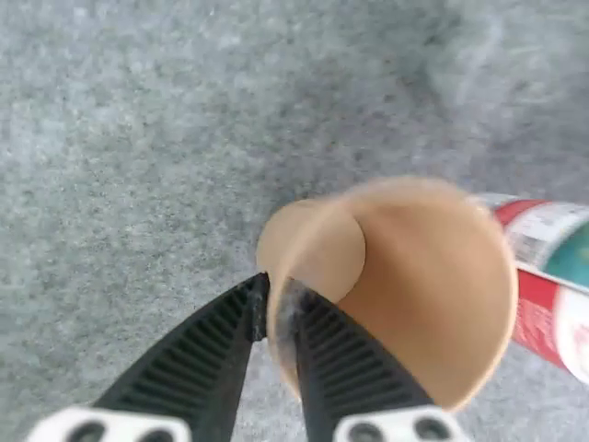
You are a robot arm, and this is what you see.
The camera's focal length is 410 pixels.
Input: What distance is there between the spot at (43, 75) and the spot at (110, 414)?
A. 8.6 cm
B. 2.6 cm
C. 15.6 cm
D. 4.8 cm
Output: C.
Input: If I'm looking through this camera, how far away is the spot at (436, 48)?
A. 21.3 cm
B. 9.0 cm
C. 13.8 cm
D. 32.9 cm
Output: A.
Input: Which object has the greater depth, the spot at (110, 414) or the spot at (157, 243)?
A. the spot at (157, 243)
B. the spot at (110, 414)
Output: A.
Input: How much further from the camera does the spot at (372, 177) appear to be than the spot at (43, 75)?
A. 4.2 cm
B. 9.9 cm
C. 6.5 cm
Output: A.
